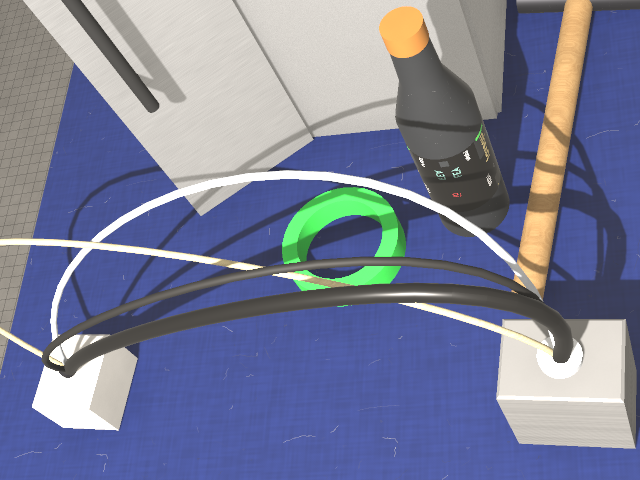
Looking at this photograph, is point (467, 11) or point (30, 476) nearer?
point (467, 11)

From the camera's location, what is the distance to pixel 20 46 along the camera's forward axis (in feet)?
7.804

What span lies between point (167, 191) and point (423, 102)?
352mm

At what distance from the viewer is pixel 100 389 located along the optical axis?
0.841m

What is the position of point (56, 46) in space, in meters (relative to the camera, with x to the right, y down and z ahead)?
(-0.601, -0.441, 2.334)

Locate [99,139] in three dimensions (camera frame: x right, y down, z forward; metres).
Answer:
(-0.227, -0.104, 1.054)

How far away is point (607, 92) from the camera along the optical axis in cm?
87.4

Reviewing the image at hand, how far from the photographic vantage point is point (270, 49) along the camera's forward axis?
0.855 meters

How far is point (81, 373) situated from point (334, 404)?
21.2 centimetres

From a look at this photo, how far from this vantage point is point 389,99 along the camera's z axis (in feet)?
2.934

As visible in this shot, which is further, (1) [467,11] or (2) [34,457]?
(2) [34,457]

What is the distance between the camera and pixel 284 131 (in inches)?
36.51

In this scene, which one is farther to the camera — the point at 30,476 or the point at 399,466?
the point at 30,476

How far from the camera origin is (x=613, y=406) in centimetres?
65.2

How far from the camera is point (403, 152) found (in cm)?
91.4

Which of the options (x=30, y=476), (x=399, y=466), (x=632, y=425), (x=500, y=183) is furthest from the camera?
(x=30, y=476)

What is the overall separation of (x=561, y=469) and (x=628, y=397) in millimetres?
85

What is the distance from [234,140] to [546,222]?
0.929ft

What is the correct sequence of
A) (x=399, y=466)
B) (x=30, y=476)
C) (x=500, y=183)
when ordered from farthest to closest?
1. (x=30, y=476)
2. (x=500, y=183)
3. (x=399, y=466)

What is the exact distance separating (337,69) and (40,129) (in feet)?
4.863

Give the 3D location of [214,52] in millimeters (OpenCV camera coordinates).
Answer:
(-85, -152, 827)

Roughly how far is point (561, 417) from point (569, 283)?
0.145 m

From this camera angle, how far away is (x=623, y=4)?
35.27 inches
